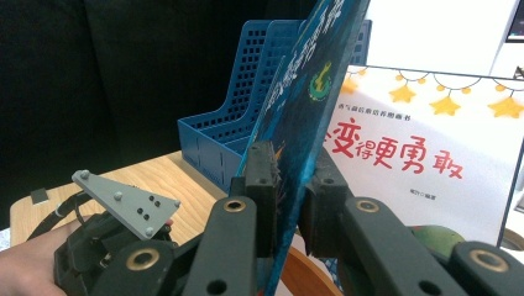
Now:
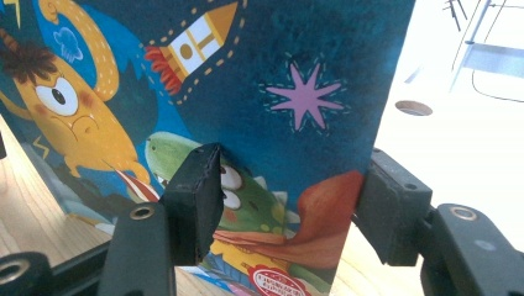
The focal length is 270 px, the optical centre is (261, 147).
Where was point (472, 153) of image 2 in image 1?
out of view
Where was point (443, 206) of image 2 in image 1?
on the gripper
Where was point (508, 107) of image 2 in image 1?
out of view
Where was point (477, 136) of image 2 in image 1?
out of view
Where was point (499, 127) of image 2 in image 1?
out of view
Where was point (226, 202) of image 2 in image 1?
out of view
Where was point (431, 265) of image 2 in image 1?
on the gripper
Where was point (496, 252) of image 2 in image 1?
on the gripper
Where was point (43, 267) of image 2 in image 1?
on the gripper
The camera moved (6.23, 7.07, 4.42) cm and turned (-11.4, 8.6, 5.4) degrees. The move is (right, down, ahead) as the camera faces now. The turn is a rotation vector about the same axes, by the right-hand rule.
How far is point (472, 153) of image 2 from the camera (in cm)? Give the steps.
In image 1: out of view, so can't triangulate
Depth by eye ~ 29.1 cm
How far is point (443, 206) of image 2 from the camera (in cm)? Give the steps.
In image 1: it moves with the camera, so can't triangulate
Depth by eye ~ 6.9 cm
